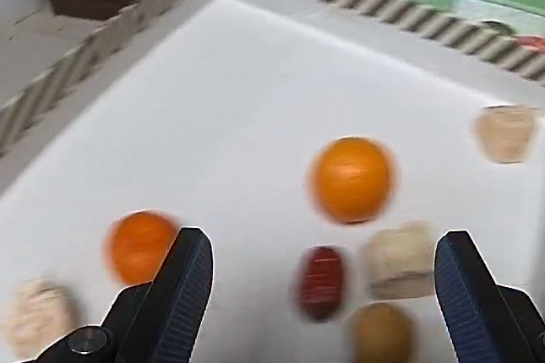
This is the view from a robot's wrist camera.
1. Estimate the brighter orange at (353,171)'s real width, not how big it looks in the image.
32 mm
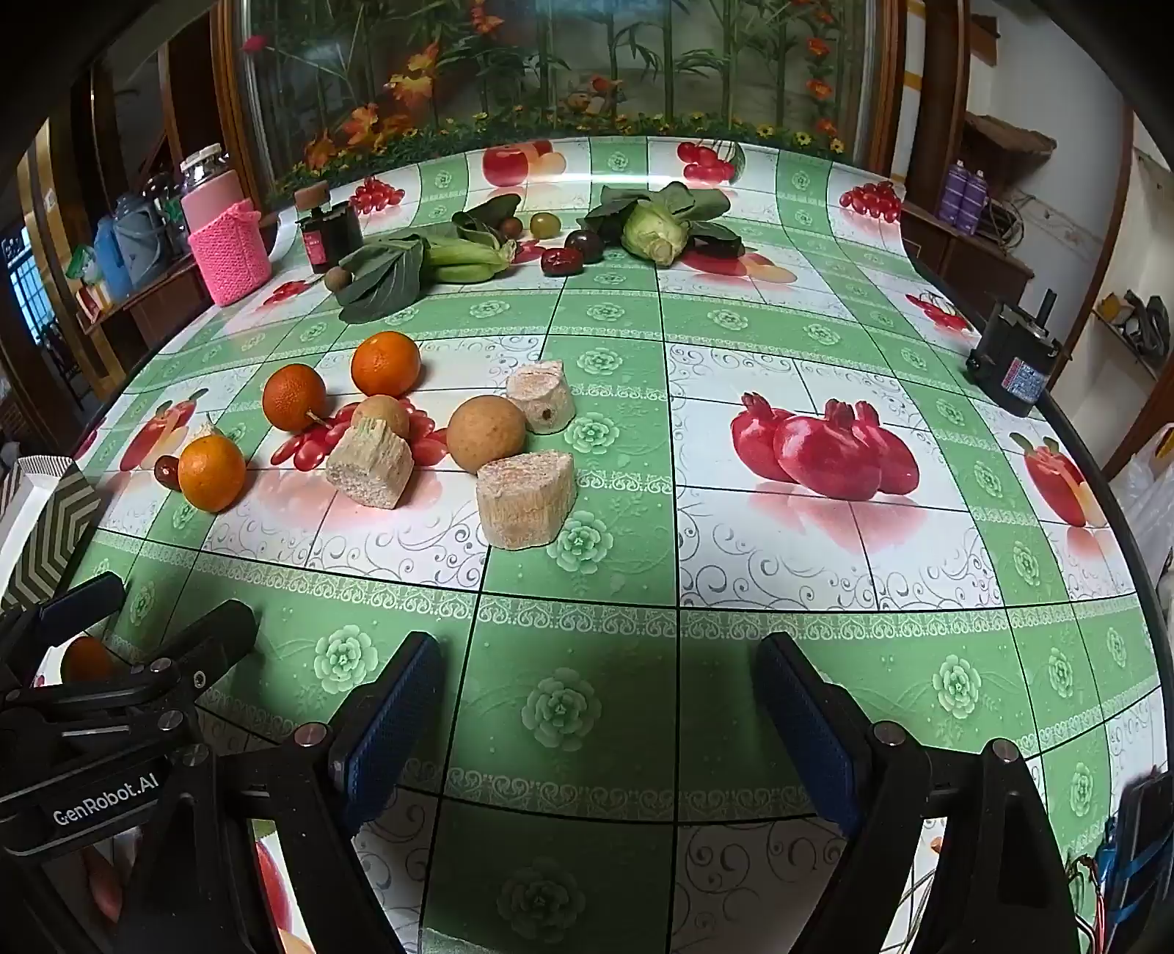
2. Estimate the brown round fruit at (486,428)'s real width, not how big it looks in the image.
27 mm
